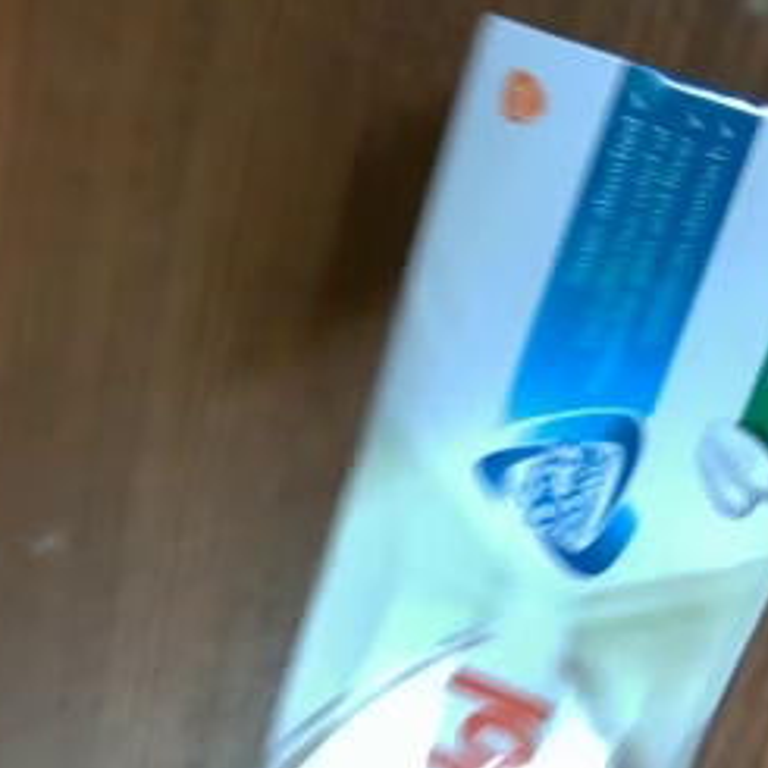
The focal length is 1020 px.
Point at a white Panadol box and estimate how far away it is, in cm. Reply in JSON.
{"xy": [681, 252], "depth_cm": 10.1}
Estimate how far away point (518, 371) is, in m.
0.107
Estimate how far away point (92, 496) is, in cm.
15.0
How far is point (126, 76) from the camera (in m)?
0.135
